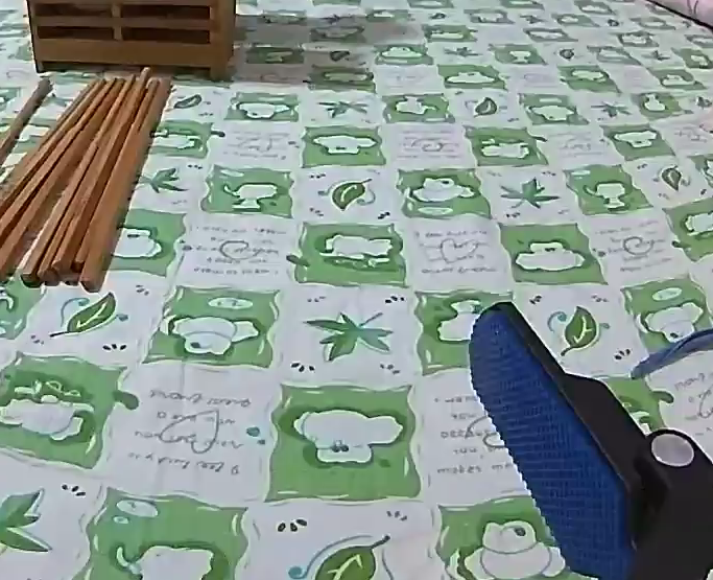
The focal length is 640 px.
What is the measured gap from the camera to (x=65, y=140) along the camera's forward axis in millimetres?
323

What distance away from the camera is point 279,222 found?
0.947 feet

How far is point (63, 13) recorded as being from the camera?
0.380 meters

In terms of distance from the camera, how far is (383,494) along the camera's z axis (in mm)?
186

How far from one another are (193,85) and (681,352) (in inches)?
13.12

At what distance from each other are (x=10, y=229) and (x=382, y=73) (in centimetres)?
27.5

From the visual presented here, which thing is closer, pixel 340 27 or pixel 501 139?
pixel 501 139

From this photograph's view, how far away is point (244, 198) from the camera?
0.302 m

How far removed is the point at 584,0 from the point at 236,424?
0.606 m

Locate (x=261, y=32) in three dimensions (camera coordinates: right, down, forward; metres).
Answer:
(-0.073, -0.205, 0.483)

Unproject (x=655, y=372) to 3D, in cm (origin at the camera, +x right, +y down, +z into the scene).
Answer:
(11.6, 3.7, 22.9)

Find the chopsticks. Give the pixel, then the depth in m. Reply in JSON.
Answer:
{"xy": [51, 184], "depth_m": 0.287}

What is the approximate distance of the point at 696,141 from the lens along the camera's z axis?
14.77 inches

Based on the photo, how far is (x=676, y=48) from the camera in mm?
516

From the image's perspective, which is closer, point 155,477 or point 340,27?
point 155,477

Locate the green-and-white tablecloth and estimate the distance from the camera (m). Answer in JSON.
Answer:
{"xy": [414, 194], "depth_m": 0.314}

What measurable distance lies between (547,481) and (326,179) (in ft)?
0.809

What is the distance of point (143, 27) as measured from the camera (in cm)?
39.1
